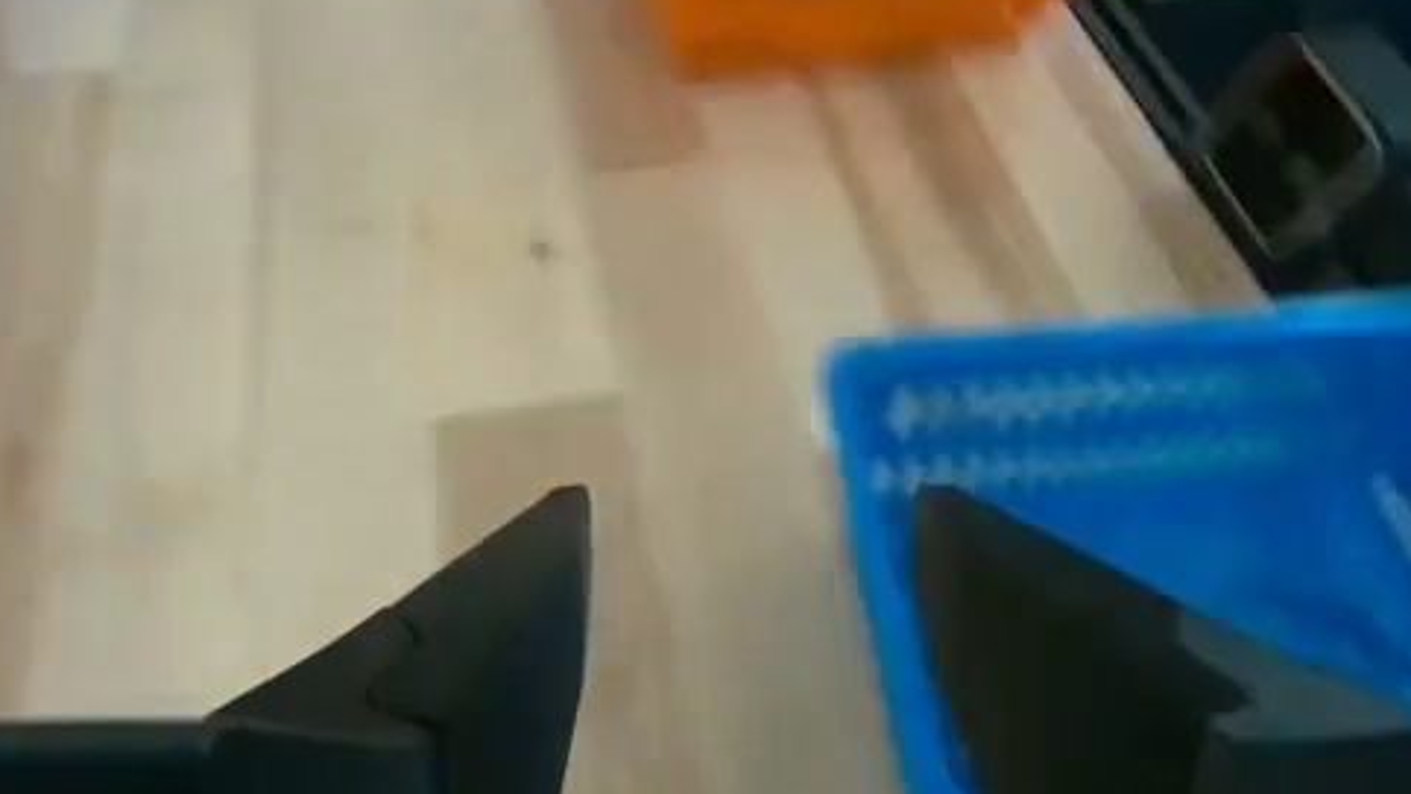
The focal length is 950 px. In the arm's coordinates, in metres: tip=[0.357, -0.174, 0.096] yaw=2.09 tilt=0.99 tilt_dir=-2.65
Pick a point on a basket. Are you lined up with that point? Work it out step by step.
Basket: at (1324, 455)
Spot straight below the gripper: (711, 755)
Error right in the image ~ 0.147 m
Error up in the image ~ 0.063 m
Image right, in the arm's axes = (cos(yaw), sin(yaw)) = (cos(2.09), sin(2.09)) = (-0.496, 0.868)
Image up, in the arm's axes = (-sin(yaw), cos(yaw)) = (-0.868, -0.496)
Move = error right * image right + error up * image up = 0.147 * (-0.496, 0.868) + 0.063 * (-0.868, -0.496) = (-0.128, 0.096) m
Target = tip + move = (0.357, -0.174) + (-0.128, 0.096) = (0.229, -0.078) m
Distance to move = sqrt((-0.128)**2 + 0.096**2) = 0.160 m
Lined up (within 0.02 m)? 0.160 >= 0.02, so no
